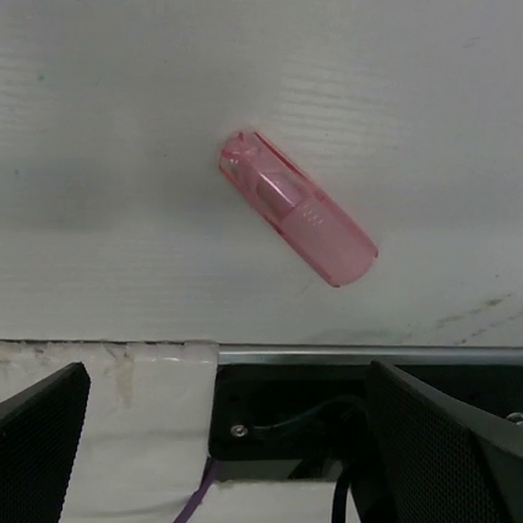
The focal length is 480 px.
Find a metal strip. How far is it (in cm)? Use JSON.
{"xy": [232, 354], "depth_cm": 25.5}
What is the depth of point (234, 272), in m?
0.224
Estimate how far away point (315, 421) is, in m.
0.287
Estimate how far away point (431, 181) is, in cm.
20.6
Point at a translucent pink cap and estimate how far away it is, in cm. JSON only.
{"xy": [322, 233], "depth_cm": 20.1}
